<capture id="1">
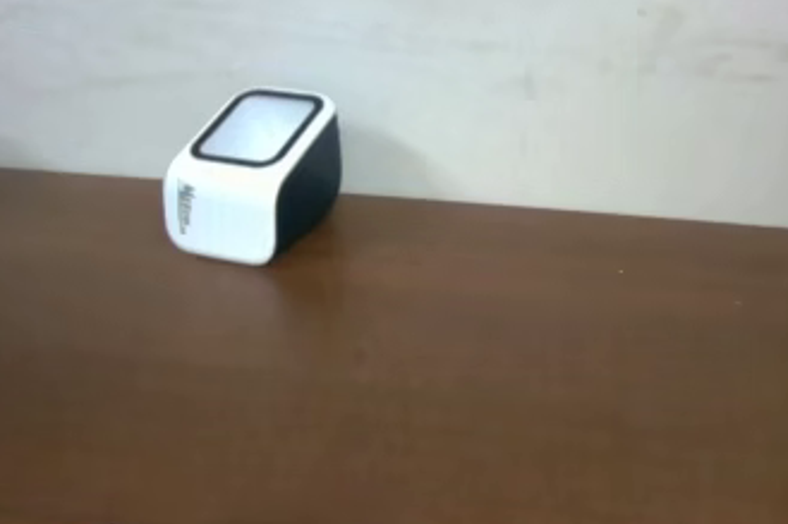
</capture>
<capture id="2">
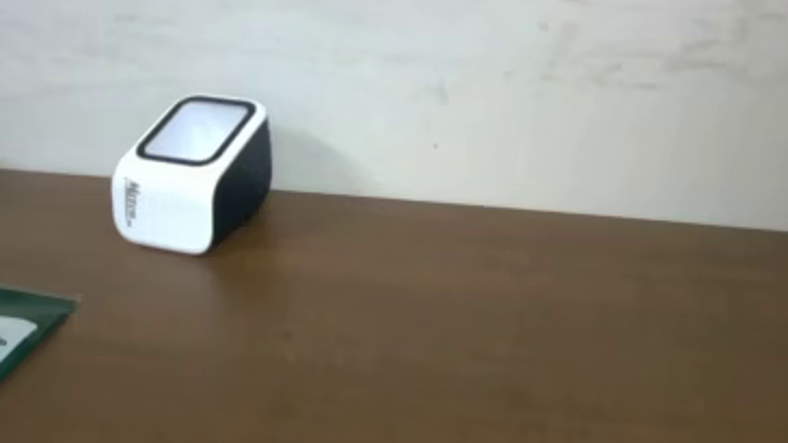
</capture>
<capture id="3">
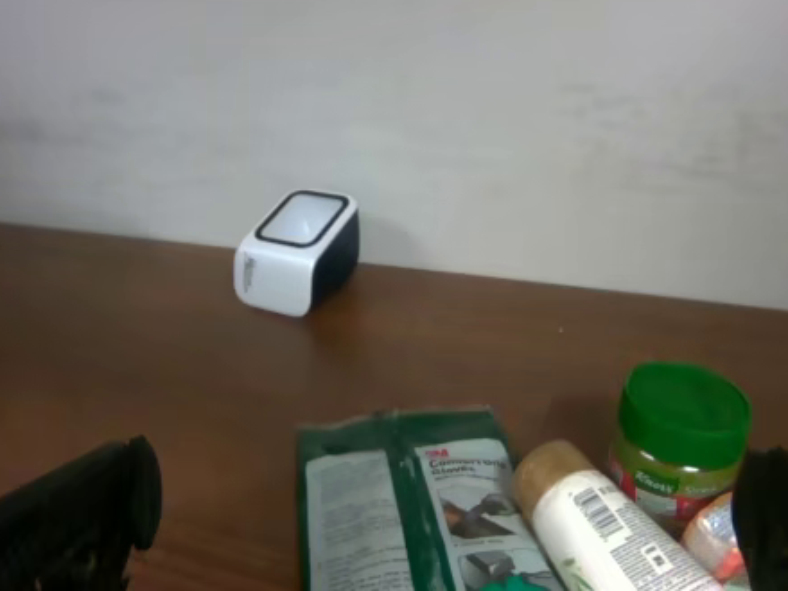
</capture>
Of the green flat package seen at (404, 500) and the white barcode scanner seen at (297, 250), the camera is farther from the white barcode scanner.
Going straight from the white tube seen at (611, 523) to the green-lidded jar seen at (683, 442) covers 5 cm.
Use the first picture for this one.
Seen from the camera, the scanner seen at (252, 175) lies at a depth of 52 cm.
